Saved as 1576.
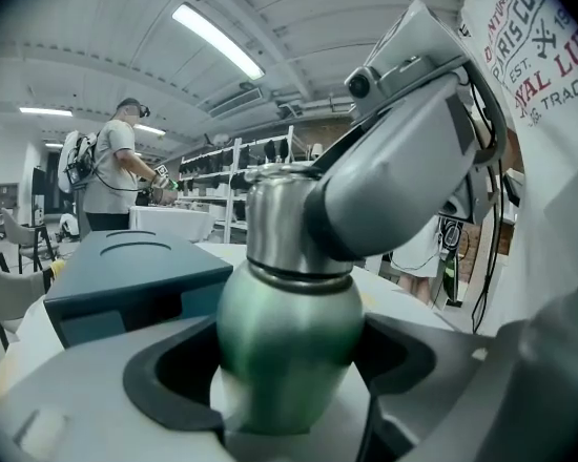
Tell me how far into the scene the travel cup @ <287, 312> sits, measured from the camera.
Roughly 7.0 cm.
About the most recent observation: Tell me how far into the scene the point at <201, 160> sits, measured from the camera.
Roughly 286.8 cm.
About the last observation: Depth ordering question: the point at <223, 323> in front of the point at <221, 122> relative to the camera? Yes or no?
Yes.
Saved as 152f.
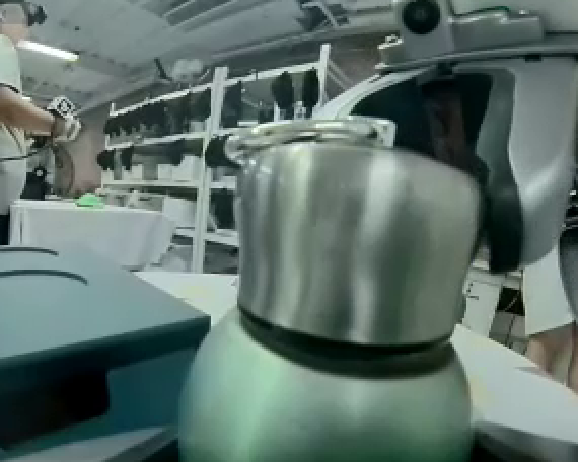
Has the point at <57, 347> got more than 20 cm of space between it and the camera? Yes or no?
No.
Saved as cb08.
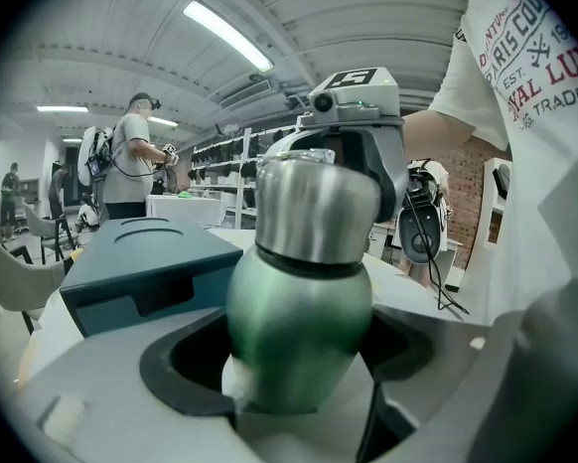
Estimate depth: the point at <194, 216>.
Roughly 113.6 cm.
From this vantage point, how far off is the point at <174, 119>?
Roughly 310.1 cm.
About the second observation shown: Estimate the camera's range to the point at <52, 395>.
Roughly 9.7 cm.
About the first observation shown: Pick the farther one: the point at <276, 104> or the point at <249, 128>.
The point at <249, 128>.
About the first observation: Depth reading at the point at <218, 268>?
Roughly 14.2 cm.
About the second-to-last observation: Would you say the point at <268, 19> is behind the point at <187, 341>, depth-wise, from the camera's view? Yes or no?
Yes.
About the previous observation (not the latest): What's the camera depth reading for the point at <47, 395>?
Roughly 9.6 cm.
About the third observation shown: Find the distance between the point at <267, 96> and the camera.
Roughly 210.5 cm.
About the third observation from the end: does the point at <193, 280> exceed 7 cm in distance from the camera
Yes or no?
Yes.
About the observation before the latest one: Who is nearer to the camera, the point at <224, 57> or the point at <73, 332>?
The point at <73, 332>.
